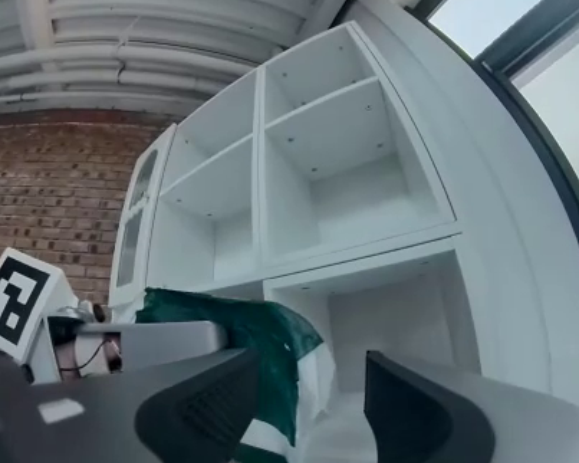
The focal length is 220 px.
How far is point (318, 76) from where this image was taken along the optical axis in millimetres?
604

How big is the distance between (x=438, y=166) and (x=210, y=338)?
0.316 meters

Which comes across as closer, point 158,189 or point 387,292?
point 387,292

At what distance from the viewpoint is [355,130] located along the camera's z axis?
454mm

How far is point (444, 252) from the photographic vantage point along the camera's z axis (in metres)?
0.215

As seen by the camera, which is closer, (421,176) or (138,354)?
(138,354)

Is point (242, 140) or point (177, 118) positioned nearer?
point (242, 140)

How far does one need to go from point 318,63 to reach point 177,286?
78.7 centimetres

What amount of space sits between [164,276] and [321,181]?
529 mm

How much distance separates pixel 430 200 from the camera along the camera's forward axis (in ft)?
0.880

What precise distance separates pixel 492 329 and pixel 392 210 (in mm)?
362

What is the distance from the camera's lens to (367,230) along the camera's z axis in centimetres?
50.2

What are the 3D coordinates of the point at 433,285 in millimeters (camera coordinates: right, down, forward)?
(294, 110, 381)

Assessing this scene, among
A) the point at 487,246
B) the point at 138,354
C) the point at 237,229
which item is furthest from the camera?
the point at 237,229

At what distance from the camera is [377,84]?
1.137 ft

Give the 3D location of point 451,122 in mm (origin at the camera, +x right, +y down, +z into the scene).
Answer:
(378, -267, 407)

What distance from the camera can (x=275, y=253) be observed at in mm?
353

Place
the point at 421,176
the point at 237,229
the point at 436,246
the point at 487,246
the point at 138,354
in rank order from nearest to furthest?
1. the point at 138,354
2. the point at 436,246
3. the point at 421,176
4. the point at 487,246
5. the point at 237,229

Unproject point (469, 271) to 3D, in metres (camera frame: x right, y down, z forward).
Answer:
(0.197, 0.042, 0.190)

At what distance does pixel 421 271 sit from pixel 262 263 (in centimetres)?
26.3

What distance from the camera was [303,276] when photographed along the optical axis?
11.59 inches

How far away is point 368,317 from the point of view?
0.434m

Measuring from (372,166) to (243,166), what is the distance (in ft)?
1.119
